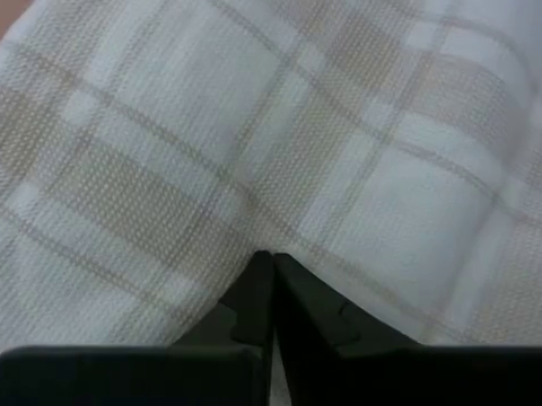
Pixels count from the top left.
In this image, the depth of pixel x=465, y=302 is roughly 118 mm.
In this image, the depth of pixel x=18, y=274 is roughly 89 mm.
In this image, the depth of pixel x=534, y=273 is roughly 121 mm.
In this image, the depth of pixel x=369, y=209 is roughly 114 mm.
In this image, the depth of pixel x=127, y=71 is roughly 99 mm.
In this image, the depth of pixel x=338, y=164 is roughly 117 mm.
